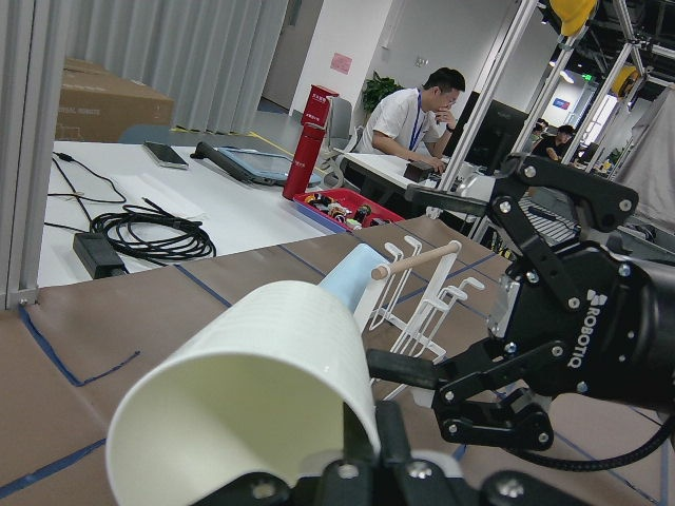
Question: Camera-wise, point 348,237 or point 30,127, which is closer?
Answer: point 30,127

